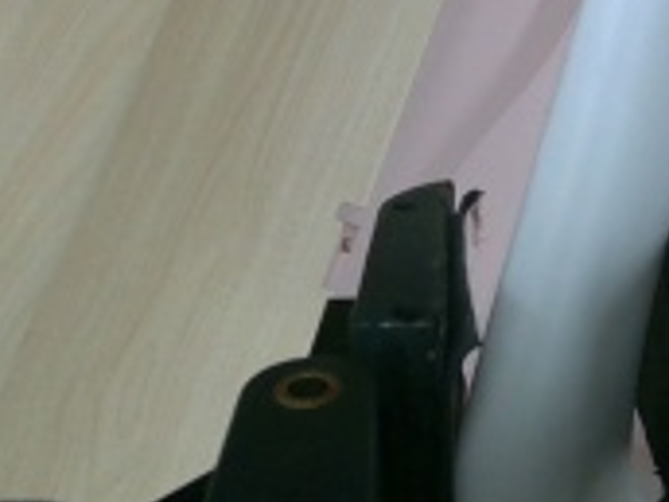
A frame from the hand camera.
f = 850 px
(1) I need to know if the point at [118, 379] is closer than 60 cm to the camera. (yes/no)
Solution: yes
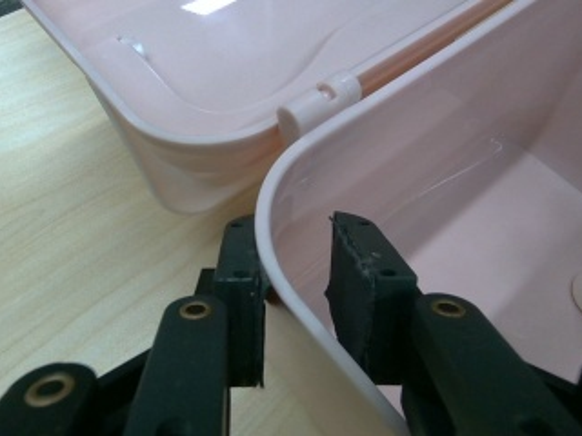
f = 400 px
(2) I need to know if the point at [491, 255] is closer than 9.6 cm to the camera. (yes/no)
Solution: no
